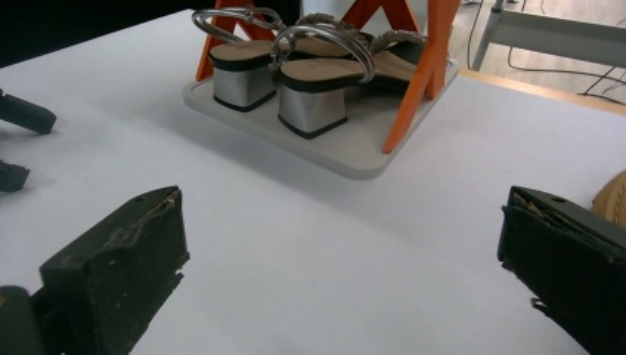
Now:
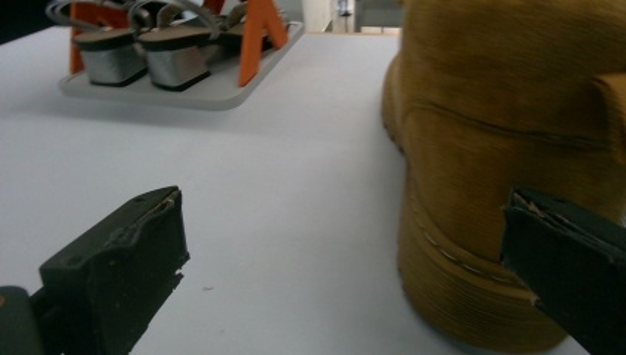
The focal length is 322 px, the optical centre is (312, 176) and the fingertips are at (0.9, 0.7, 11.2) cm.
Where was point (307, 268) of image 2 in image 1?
out of view
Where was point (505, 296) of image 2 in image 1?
out of view
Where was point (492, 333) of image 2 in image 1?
out of view
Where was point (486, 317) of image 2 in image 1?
out of view
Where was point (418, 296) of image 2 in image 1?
out of view
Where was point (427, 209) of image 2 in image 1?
out of view
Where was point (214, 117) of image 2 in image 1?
[342, 184]
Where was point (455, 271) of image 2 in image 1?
out of view
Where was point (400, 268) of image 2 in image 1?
out of view
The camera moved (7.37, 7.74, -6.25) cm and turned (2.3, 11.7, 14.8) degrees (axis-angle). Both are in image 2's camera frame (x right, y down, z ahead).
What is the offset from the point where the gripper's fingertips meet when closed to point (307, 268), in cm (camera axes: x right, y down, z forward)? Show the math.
Same point in image 1: out of view, so can't triangulate
Depth by eye ≈ 18.7 cm
Right of the camera = (x - centre x) × depth / focal length = (307 - 312) × 18.7 / 322 = -0.3 cm
Down from the camera = (y - centre y) × depth / focal length = (268 - 176) × 18.7 / 322 = 5.3 cm
From the fingertips = (right, down, depth) - fingertips = (-0.3, 5.3, 18.7) - (0.9, 0.7, 11.2) = (-1.2, 4.6, 7.5) cm
Would closing now pinch that exact spot? no
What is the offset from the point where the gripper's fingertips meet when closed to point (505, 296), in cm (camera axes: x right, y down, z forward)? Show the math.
Same point in image 1: out of view, so can't triangulate
Depth by eye ≈ 10.7 cm
Right of the camera = (x - centre x) × depth / focal length = (505 - 312) × 10.7 / 322 = 6.4 cm
Down from the camera = (y - centre y) × depth / focal length = (296 - 176) × 10.7 / 322 = 4.0 cm
From the fingertips = (right, down, depth) - fingertips = (6.4, 4.0, 10.7) - (0.9, 0.7, 11.2) = (5.5, 3.3, -0.5) cm
Would closing now pinch that exact spot? no
